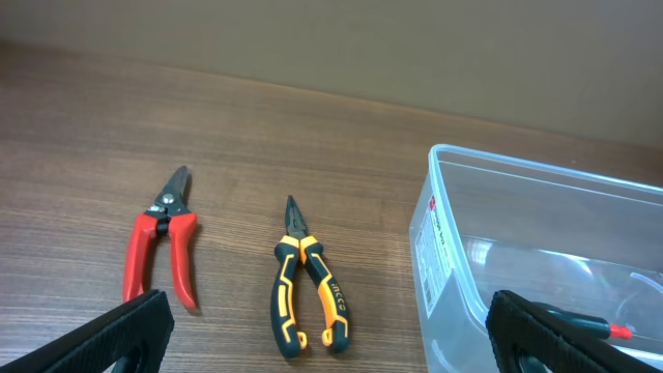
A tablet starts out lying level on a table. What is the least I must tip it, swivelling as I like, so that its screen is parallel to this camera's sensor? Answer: 52°
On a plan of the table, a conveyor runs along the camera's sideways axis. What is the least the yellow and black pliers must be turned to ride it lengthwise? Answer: 74°
